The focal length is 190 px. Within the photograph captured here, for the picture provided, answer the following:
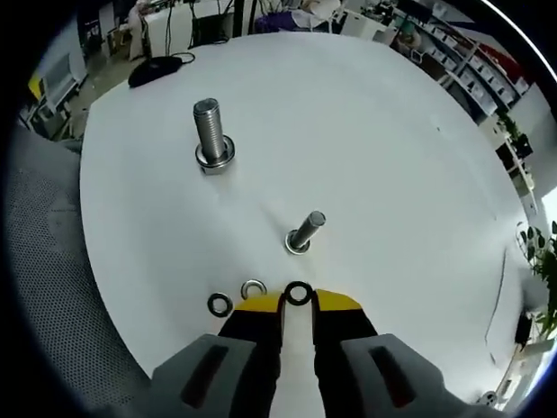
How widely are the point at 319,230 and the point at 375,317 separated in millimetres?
96

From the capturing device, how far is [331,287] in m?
0.140

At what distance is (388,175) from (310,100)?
142 mm

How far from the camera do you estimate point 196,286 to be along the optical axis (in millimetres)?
128

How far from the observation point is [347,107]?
0.233m

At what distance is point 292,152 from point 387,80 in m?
0.369

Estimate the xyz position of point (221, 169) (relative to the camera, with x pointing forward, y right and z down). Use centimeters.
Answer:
(16.4, -5.1, -3.5)

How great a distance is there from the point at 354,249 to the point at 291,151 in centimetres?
11.1

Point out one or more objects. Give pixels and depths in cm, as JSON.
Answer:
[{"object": "smooth matt white table", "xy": [378, 137], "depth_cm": 21.6}]

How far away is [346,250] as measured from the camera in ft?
0.501

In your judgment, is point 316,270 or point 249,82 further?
point 249,82

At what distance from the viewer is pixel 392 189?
0.185 metres

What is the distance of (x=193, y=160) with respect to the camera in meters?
0.170

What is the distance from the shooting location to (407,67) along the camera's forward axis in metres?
0.454

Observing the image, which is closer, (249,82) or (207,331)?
(207,331)

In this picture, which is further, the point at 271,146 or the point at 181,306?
the point at 271,146

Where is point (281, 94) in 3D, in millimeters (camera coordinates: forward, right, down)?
(225, 1, -156)

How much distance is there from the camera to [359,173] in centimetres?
18.7
